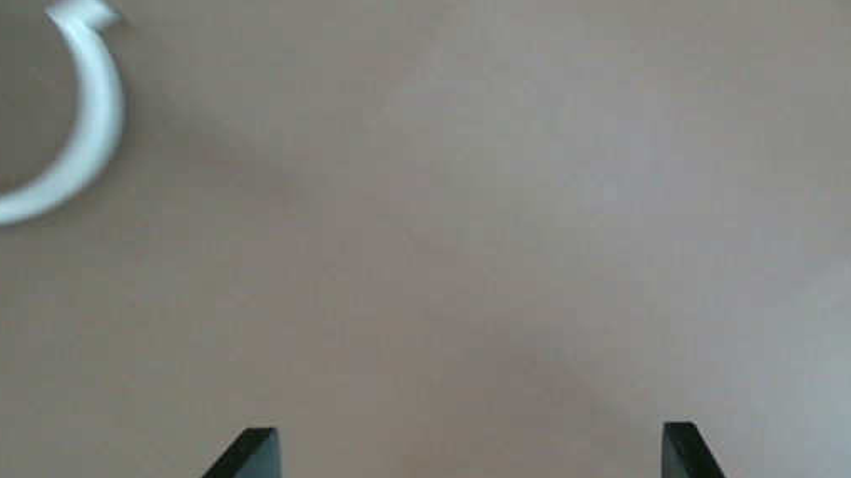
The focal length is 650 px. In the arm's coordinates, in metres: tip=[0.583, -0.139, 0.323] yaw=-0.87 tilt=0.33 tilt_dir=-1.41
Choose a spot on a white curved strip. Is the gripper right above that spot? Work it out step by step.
White curved strip: at (81, 15)
Going straight down, the gripper lands at: (374, 173)
Offset right in the image ≈ -0.169 m
Offset up in the image ≈ 0.113 m
Image right, in the arm's axes = (cos(yaw), sin(yaw)) = (cos(-0.87), sin(-0.87)) = (0.645, -0.764)
Image up, in the arm's axes = (-sin(yaw), cos(yaw)) = (0.764, 0.645)
Move = offset right × image right + offset up × image up = -0.169 × (0.645, -0.764) + 0.113 × (0.764, 0.645) = (-0.023, 0.202) m
Target = tip + move = (0.583, -0.139) + (-0.023, 0.202) = (0.560, 0.063) m
Length of the move = √((-0.023)² + 0.202²) = 0.203 m
Lined up (within 0.02 m)? 0.203 ≥ 0.02, so no
